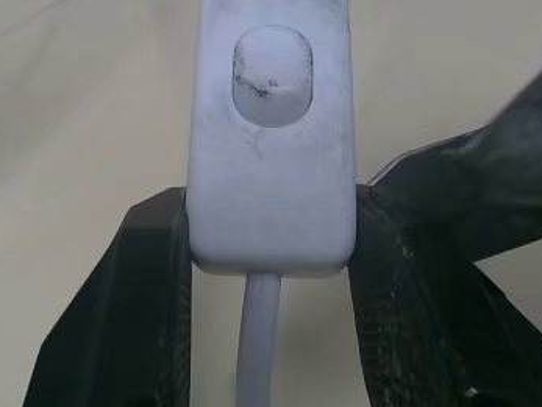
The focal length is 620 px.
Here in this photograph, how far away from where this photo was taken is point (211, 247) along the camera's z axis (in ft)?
0.28

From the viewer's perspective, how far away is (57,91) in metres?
0.27

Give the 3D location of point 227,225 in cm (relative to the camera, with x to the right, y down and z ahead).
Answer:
(-0.6, 0.3, 8.6)

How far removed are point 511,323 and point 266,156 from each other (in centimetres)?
3.7

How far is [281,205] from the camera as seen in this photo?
86mm

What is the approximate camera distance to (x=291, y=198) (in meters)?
0.09

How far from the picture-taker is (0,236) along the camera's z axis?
0.666ft

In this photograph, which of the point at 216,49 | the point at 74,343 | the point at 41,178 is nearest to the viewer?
the point at 74,343

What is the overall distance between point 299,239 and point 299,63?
0.083ft

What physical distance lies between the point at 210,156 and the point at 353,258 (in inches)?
1.00

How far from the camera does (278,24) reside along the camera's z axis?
9.1 cm

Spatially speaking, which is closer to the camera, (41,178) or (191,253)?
(191,253)

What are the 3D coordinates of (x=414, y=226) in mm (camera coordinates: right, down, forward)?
(18, 3, 79)

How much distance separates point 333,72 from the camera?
90mm

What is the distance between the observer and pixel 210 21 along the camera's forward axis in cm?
9.3

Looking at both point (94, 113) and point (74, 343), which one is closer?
point (74, 343)

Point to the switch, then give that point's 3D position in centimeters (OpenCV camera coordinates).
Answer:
(274,111), at (0.0, -1.3, 8.7)
